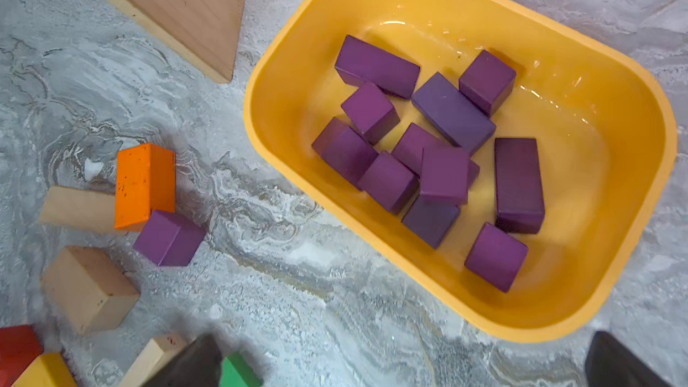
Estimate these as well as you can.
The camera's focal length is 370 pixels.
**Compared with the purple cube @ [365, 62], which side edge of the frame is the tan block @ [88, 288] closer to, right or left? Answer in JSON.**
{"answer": "left"}

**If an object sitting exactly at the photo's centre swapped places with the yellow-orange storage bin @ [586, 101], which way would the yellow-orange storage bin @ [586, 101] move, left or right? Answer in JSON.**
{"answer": "left"}

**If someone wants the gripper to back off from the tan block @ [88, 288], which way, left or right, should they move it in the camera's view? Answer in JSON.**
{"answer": "right"}

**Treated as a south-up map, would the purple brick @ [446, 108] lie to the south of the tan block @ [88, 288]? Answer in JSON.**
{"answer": "yes"}

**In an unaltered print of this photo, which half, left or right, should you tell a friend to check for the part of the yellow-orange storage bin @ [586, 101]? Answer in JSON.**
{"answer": "right"}

